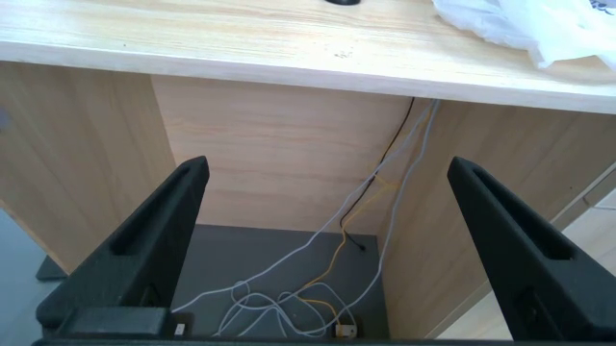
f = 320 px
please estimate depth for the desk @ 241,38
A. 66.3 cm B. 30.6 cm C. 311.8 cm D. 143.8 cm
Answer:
B
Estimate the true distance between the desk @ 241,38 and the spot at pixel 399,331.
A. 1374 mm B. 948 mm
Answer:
B
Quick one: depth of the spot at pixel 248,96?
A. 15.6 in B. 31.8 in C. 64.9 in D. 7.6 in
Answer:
B
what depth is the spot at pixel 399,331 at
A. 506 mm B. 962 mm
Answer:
B
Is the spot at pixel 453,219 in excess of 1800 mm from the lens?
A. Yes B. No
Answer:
B
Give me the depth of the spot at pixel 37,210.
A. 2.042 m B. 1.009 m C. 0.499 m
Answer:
C
